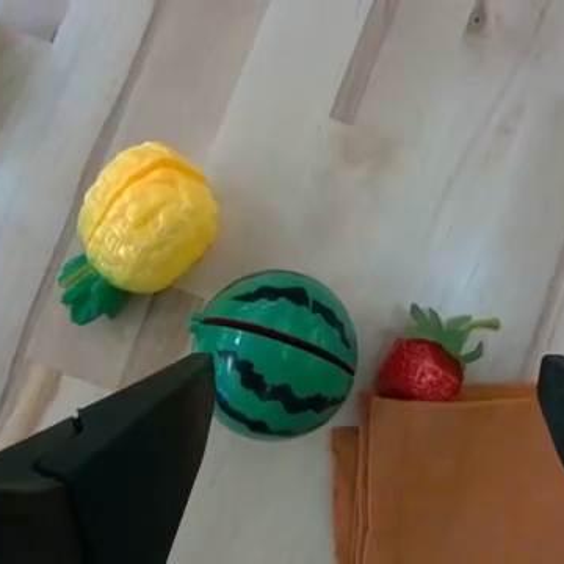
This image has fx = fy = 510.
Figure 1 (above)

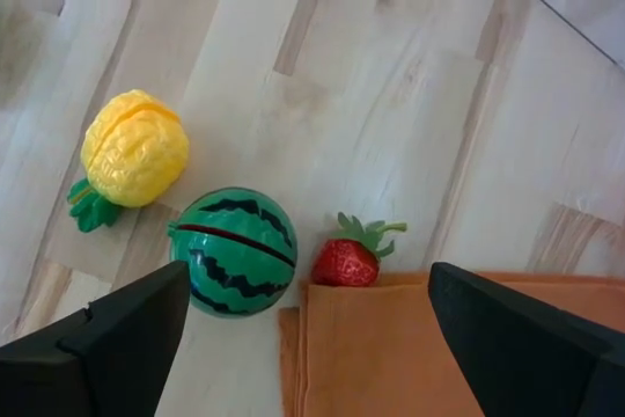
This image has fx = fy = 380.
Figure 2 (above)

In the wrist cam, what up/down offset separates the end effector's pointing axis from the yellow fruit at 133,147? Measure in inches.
1 up
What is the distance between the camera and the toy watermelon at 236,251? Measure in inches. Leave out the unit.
6
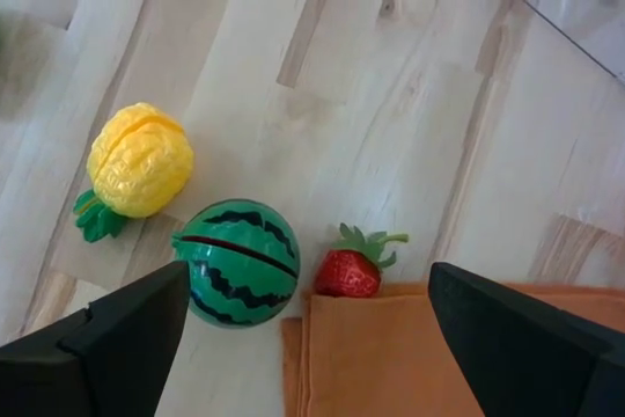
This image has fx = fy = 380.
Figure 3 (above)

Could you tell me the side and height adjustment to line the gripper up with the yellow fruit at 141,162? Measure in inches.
3 to the left and 1 up
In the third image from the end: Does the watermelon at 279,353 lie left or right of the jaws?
left
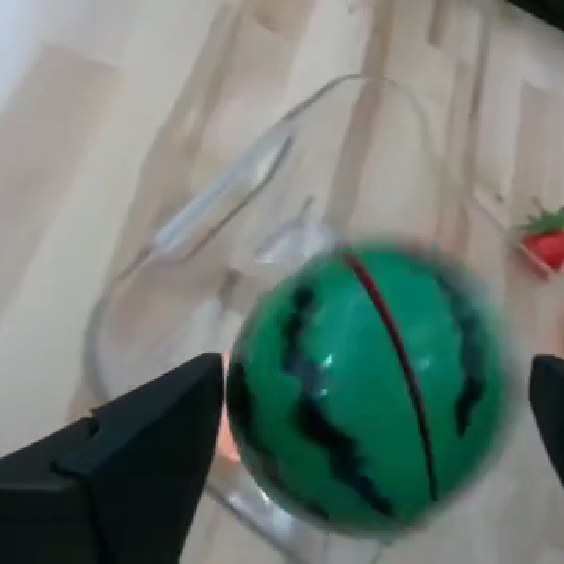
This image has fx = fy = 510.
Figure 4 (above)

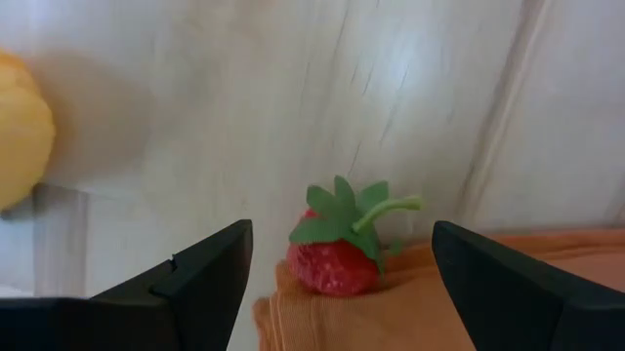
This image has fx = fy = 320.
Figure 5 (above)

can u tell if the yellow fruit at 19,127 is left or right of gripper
left
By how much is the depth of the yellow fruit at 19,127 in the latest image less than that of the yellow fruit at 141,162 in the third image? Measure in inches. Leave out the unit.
3
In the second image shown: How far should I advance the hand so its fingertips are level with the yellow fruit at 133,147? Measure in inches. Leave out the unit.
3
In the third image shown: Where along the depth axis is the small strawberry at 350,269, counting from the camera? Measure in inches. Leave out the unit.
7
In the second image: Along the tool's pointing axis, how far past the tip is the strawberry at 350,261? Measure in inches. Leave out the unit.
3
